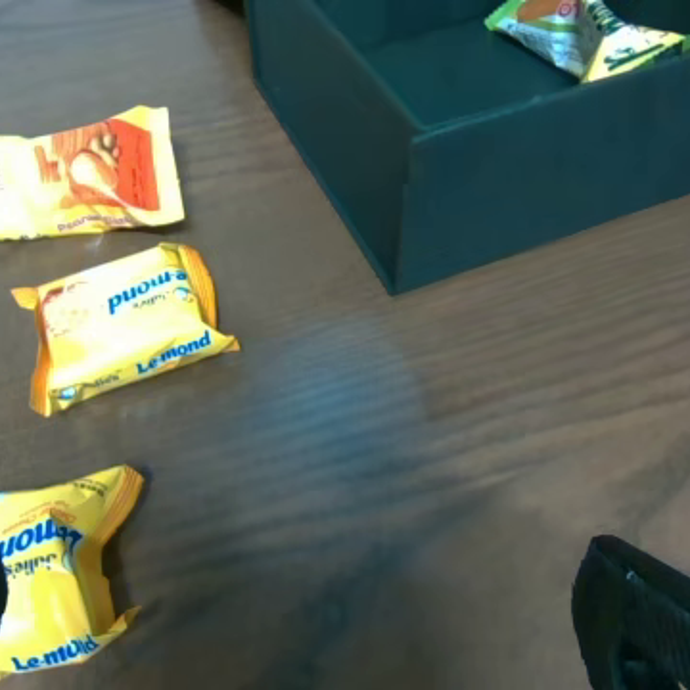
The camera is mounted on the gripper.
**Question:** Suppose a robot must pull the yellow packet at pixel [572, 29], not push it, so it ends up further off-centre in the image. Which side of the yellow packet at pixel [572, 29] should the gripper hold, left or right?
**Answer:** Right.

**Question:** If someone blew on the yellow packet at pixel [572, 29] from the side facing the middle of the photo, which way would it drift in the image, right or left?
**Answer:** Right.

